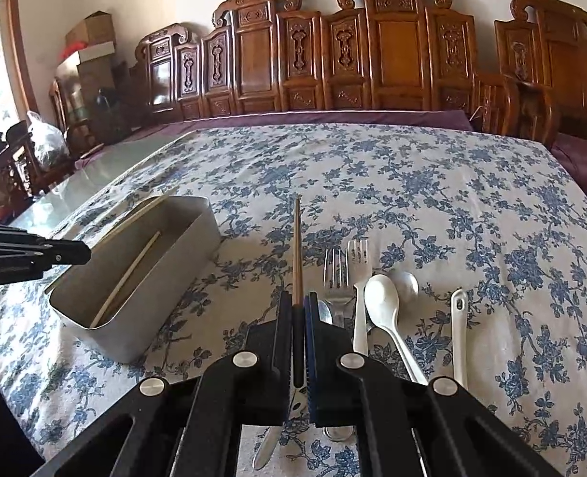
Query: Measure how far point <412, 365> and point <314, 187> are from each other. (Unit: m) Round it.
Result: 0.30 meters or so.
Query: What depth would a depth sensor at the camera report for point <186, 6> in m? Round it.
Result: Close to 1.29 meters.
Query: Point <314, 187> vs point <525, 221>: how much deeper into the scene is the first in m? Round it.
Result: By about 0.13 meters.
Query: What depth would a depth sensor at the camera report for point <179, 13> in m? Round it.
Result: It's 1.33 meters away.
